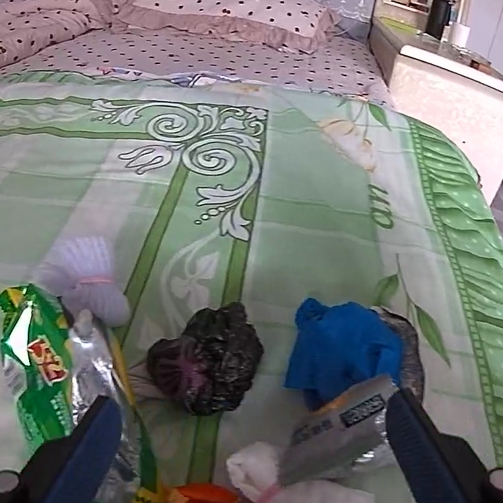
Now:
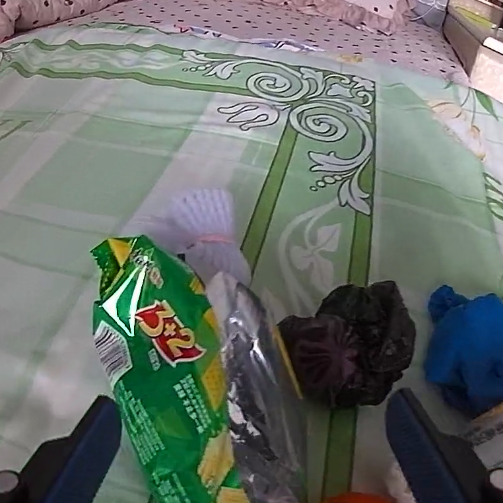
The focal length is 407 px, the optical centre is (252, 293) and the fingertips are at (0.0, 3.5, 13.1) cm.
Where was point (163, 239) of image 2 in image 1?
[51, 284]
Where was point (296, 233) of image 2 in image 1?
[178, 265]
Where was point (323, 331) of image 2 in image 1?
[177, 350]
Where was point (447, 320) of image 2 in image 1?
[305, 330]
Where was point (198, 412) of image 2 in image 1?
[65, 420]
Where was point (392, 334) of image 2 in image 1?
[232, 348]
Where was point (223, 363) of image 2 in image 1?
[79, 381]
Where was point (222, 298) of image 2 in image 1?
[83, 330]
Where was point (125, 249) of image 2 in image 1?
[19, 295]
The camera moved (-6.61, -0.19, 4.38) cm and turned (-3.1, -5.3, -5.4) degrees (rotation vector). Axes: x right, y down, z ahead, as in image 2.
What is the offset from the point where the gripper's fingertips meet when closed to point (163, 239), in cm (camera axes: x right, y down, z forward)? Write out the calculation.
Match in image 1: (51, 284)
Lens distortion: too large to triangulate
Depth: about 25.2 cm
Right of the camera: about -5.6 cm
Down from the camera: about -3.5 cm
From the fingertips = (right, down, depth) - fingertips = (-5.6, -3.5, 25.2) - (0.0, 3.5, 13.1) = (-5.6, -7.0, 12.1) cm
Is that point where the fingertips would close? no
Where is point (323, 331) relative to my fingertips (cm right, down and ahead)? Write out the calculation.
Match in image 1: (177, 350)
Lens distortion: small
With the camera's turn undone = (177, 350) rotated by (3.1, 5.3, 5.4) degrees = (212, 322)
Disparity in x = 212 - 323 = -111 px
Pixels from centre = 212 - 252 = -40 px
Depth = (focal length * move right - pixels from centre * move ahead) / disparity = (407 * (-6.61) - (-40) * 4.38) / (-111) = (-2690.27 - (-175.2)) / (-111) = -2515.07 / (-111) = 22.7 cm
Right of the camera = (x - centre x) * depth / focal length = (323 - 252) * 22.7 / 407 = 4.0 cm
Down from the camera = (y - centre y) * depth / focal length = (331 - 293) * 22.7 / 407 = 2.1 cm
From the fingertips = (right, down, depth) - fingertips = (4.0, 2.1, 22.7) - (0.0, 3.5, 13.1) = (4.0, -1.4, 9.6) cm
Is that point where the fingertips would close? no
